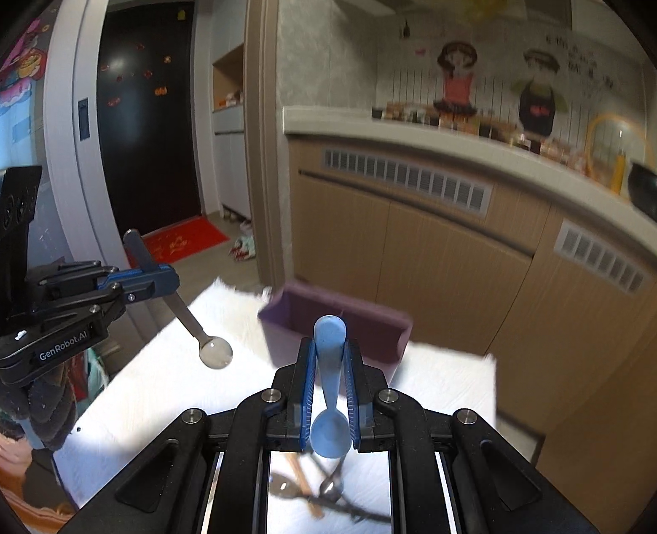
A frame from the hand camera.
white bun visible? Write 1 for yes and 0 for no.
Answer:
0
Is the purple utensil caddy farther from the camera than the surface at x=511, y=371? Write 1 for yes and 0 for no. Answer "unknown" if you can't see it.
Answer:
0
Is a blue spoon visible? Write 1 for yes and 0 for no.
Answer:
1
Can the camera see the leftover utensils right now? Write 1 for yes and 0 for no.
Answer:
1
Given the surface at x=302, y=242 and the surface at x=141, y=100, return the one farther from the camera.
Answer:
The surface at x=141, y=100.
Q: distance between the surface at x=410, y=69 and the white cloth at x=167, y=392? No need to be exact. Spell it out. Answer "unknown" if you can't see it.
Answer:
One hundred fifty-three centimetres.
Who's closer to the camera, the surface at x=412, y=204 or the surface at x=462, y=387?
Answer:
The surface at x=462, y=387.
